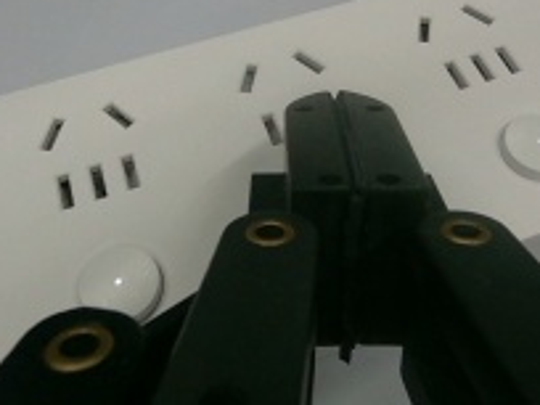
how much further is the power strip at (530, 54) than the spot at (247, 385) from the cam about 7.0 centimeters
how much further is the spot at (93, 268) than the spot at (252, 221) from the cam about 2.3 centimeters
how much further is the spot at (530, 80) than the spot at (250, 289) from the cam about 5.4 centimeters
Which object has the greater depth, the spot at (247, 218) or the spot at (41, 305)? the spot at (41, 305)
